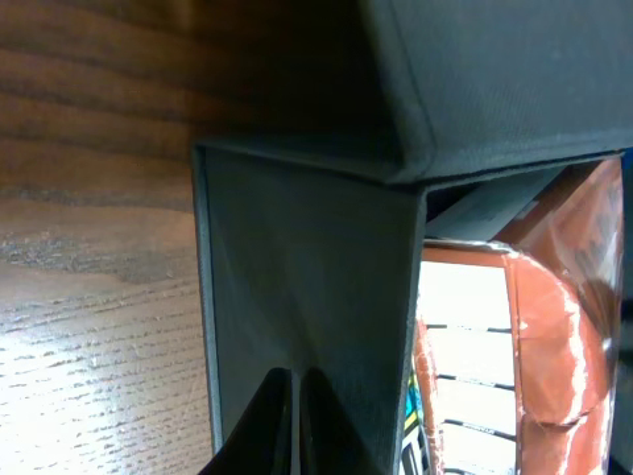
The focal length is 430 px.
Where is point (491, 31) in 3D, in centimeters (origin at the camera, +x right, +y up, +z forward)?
(3.1, 3.7, 7.9)

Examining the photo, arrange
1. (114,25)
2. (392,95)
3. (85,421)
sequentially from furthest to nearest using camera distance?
1. (85,421)
2. (114,25)
3. (392,95)

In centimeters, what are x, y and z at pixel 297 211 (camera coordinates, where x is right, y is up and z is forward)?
(-0.4, 0.5, 9.1)

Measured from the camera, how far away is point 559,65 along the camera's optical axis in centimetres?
9.1

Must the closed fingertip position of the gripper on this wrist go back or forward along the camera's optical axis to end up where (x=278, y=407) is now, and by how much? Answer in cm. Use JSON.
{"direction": "back", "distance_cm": 2.1}

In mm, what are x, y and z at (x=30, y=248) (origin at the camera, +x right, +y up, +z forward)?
(-72, -3, 103)

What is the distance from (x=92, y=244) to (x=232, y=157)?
4.5cm

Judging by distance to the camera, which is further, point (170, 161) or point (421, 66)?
point (170, 161)

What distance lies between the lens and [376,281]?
0.251 feet

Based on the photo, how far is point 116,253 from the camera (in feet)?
0.382

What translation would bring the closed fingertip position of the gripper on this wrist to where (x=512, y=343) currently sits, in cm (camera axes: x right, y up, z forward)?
(5.1, 0.9, 0.6)

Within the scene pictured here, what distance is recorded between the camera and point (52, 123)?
0.324ft

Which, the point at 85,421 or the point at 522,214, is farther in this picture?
the point at 85,421

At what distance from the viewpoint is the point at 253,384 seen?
0.405ft

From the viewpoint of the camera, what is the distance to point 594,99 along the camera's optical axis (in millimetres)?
99

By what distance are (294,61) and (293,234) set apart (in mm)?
68

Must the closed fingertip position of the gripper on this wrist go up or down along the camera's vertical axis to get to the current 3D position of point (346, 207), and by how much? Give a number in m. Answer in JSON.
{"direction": "up", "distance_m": 0.039}

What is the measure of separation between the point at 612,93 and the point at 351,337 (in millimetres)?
86

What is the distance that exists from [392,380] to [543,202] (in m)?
0.062

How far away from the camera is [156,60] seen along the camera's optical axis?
0.358 ft

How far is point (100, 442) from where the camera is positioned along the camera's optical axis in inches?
5.08

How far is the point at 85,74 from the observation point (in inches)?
3.94

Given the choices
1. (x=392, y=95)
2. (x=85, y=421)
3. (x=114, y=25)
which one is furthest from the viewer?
(x=85, y=421)

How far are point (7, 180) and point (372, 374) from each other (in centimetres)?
9.3

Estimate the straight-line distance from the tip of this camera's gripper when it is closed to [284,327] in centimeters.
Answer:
1.5

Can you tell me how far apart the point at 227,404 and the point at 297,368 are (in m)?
0.054
